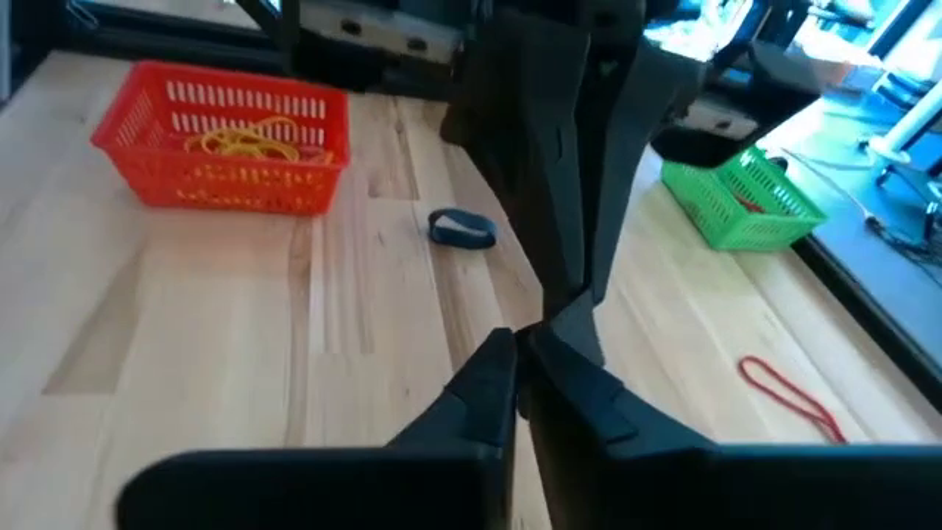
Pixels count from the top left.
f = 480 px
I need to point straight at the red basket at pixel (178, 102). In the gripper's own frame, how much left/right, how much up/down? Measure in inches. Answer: 10 inches left, 2 inches up
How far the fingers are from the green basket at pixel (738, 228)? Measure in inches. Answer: About 16 inches
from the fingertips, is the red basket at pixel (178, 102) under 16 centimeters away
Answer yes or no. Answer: No
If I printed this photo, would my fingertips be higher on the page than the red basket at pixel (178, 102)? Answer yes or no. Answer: No
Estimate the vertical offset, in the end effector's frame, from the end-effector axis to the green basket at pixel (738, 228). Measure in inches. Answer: 3 inches down
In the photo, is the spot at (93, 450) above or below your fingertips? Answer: Below
